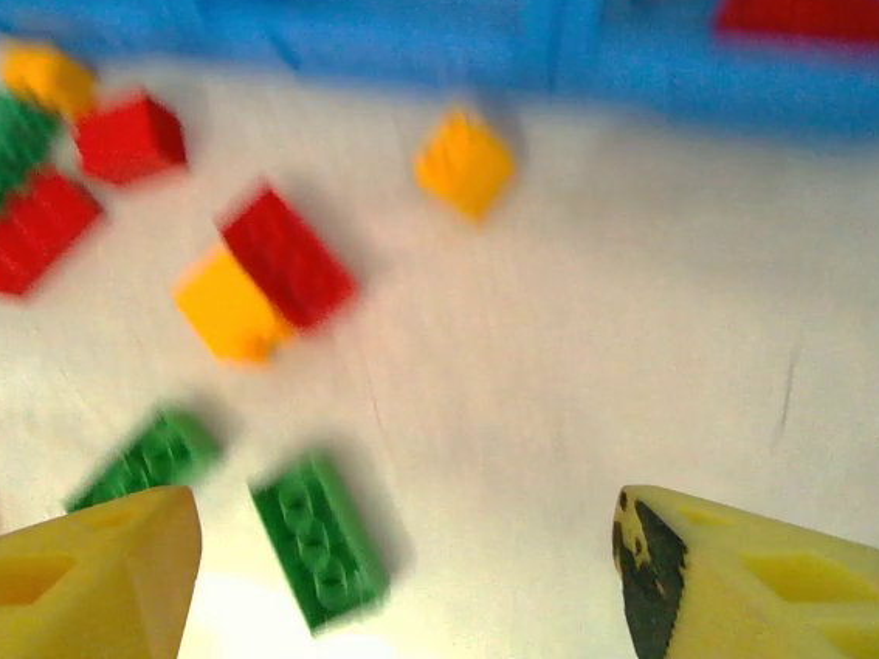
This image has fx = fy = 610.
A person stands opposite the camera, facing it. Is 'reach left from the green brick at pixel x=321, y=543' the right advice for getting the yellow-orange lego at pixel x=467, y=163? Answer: Yes.
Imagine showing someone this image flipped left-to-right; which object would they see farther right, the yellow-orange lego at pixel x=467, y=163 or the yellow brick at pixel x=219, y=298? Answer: The yellow brick.
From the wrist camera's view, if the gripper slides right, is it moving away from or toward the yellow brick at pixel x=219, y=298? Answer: Away from.
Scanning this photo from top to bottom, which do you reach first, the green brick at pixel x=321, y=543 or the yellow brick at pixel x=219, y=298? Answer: The yellow brick.
